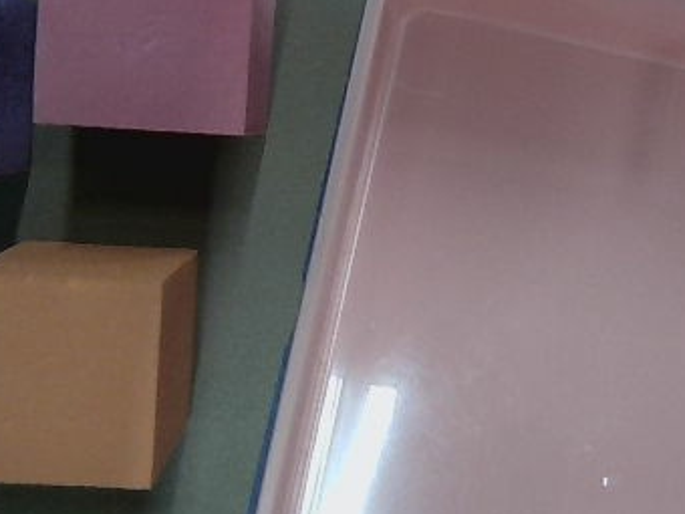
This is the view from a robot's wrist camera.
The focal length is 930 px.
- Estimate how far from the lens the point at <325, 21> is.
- Roughly 323 millimeters
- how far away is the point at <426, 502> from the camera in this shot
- Roughly 349 millimeters
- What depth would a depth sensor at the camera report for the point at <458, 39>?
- Roughly 322 millimeters
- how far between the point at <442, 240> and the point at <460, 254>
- Roughly 8 millimeters
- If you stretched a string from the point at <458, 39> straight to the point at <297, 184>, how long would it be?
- Roughly 77 millimeters
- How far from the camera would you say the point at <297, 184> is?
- Roughly 333 millimeters
